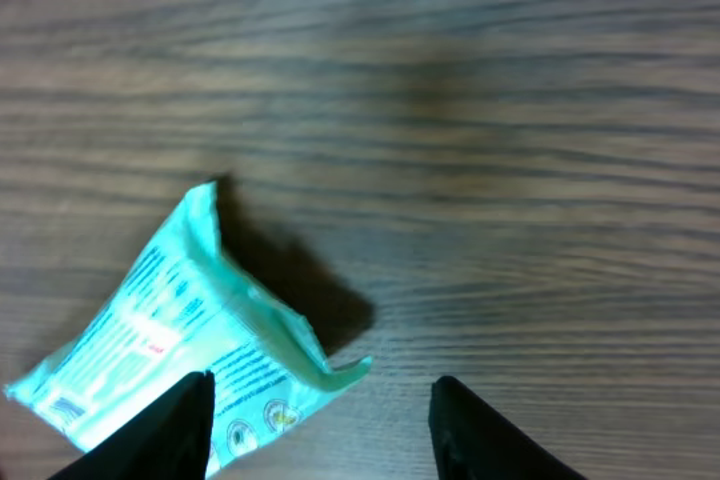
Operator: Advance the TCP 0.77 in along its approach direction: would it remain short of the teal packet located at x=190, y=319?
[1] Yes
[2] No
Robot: [1]
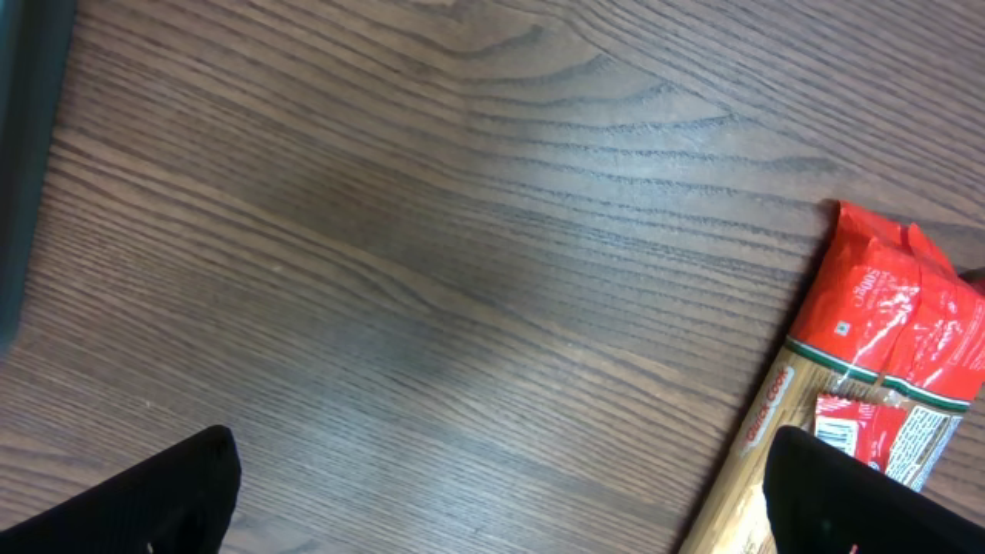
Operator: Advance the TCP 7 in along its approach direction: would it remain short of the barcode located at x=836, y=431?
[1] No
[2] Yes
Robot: [1]
